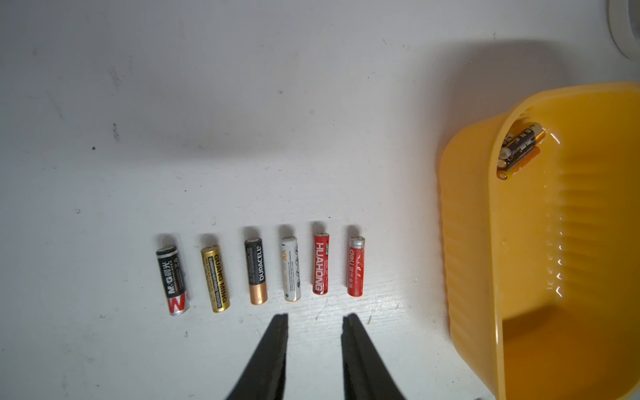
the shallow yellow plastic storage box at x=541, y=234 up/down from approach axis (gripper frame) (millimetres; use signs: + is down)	51
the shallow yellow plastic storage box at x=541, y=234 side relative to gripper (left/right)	right
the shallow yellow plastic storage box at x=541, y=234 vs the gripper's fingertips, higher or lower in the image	higher
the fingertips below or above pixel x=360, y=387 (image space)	above
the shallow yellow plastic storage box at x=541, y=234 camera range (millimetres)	234
